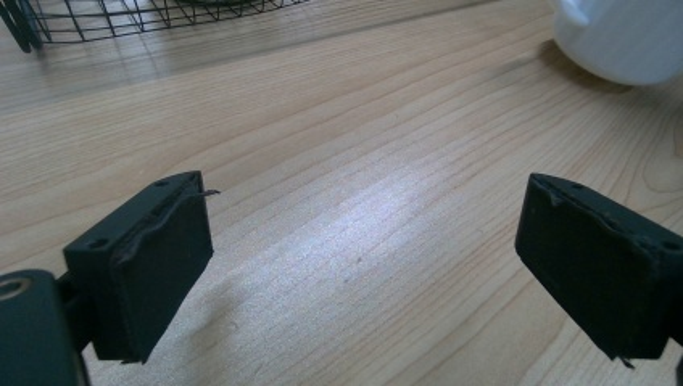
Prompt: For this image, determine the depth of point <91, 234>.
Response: It's 6.4 cm away.

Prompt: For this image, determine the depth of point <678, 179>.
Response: It's 19.3 cm away.

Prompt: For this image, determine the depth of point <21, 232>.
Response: It's 11.9 cm away.

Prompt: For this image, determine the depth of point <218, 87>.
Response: It's 17.3 cm away.

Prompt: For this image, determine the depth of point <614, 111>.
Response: It's 22.1 cm away.

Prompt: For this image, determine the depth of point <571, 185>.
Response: It's 8.4 cm away.

